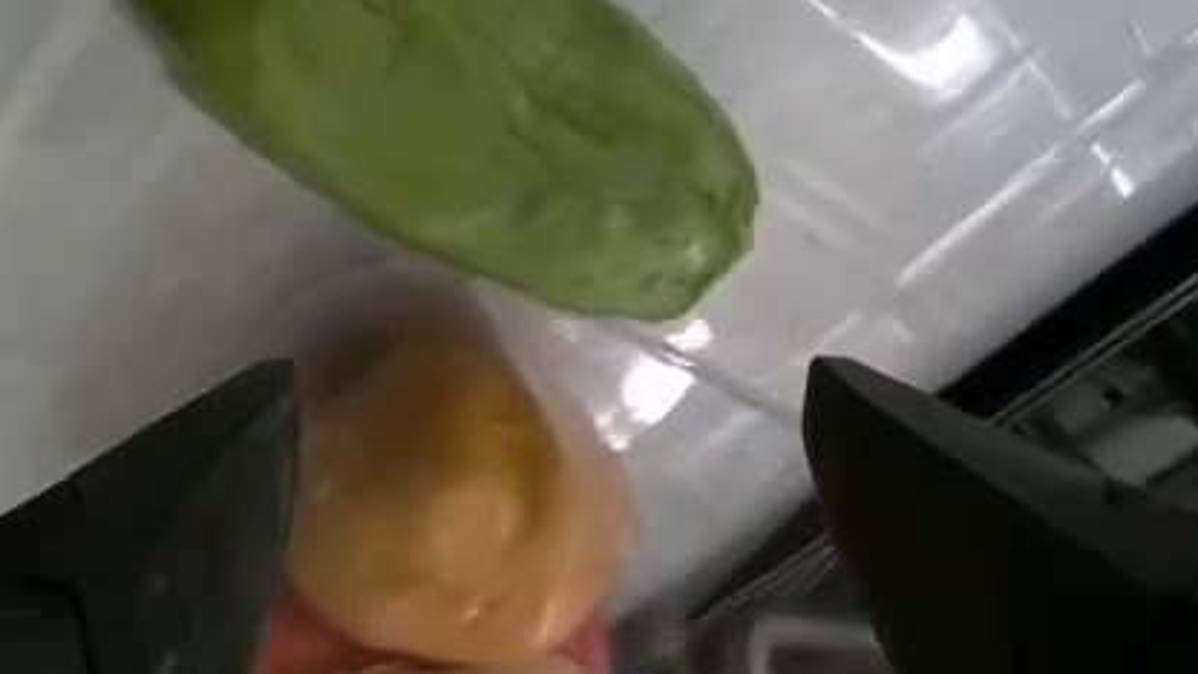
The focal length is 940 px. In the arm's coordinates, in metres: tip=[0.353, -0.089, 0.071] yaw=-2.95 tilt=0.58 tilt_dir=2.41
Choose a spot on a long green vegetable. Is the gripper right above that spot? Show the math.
Long green vegetable: at (430, 84)
Going straight down, the gripper lands at: (482, 278)
Offset right in the picture: about -0.004 m
Offset up in the picture: about 0.029 m
Picture right, in the arm's axes = (cos(yaw), sin(yaw)) = (cos(-2.95), sin(-2.95)) = (-0.982, -0.190)
Picture up, in the arm's axes = (-sin(yaw), cos(yaw)) = (0.190, -0.982)
Move = offset right * picture right + offset up * picture up = -0.004 * (-0.982, -0.190) + 0.029 * (0.190, -0.982) = (0.009, -0.028) m
Goal = tip + move = (0.353, -0.089) + (0.009, -0.028) = (0.362, -0.117) m
Length of the move = sqrt(0.009^2 + (-0.028)^2) = 0.029 m
Lined up (within 0.02 m)? 0.029 >= 0.02, so no
